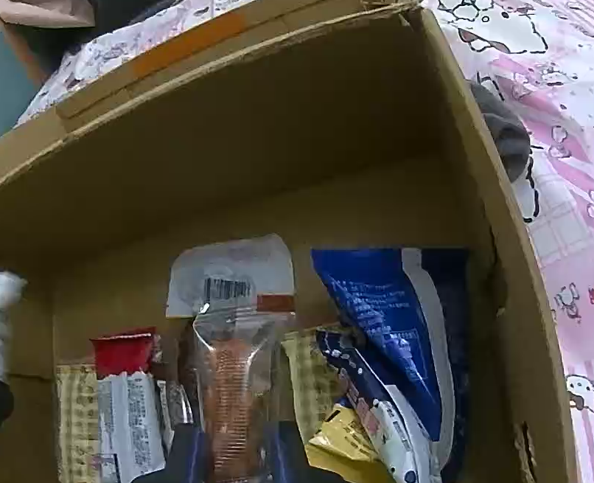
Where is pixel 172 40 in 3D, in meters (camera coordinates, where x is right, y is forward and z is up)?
(-0.091, 0.323, 0.161)

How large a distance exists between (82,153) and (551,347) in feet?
0.639

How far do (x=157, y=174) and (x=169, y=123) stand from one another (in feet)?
0.128

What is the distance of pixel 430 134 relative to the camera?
0.208 metres

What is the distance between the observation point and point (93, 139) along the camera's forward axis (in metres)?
0.182

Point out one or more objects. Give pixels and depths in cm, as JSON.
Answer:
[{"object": "blue bag", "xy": [390, 339], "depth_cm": 16.9}, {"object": "open cardboard box", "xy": [532, 303], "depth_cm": 10.7}]

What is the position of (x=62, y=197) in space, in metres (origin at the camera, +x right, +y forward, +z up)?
(-0.120, 0.214, 0.027)

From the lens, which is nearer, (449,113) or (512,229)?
(512,229)

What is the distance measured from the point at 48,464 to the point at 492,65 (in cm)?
41.6

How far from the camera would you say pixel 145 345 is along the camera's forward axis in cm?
22.0

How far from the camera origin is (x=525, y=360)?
12.4cm

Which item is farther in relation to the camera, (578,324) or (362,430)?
(578,324)

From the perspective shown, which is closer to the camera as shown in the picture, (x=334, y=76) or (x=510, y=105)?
(x=334, y=76)

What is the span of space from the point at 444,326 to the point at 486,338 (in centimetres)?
2.8

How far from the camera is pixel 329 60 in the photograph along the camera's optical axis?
0.165 m

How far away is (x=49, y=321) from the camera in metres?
0.277

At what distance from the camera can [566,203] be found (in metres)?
0.222

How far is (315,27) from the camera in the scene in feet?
0.499
